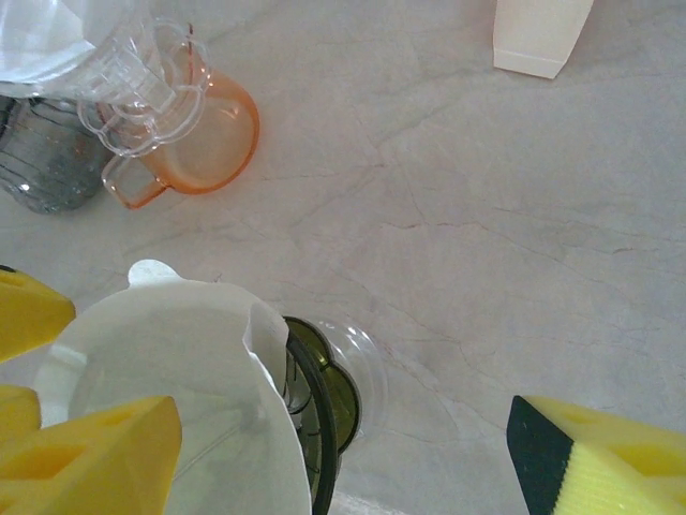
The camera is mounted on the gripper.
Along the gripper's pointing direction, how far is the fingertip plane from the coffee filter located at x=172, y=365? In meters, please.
about 0.051 m
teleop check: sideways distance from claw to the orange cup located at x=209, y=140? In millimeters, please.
left: 115 mm
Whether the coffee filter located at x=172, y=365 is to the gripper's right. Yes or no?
no
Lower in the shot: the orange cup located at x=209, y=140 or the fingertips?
the fingertips
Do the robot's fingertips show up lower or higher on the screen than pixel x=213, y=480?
higher
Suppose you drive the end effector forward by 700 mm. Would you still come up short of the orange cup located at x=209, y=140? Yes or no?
no
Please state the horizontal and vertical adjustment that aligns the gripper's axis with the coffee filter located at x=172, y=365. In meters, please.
left: 0.062 m, down: 0.029 m
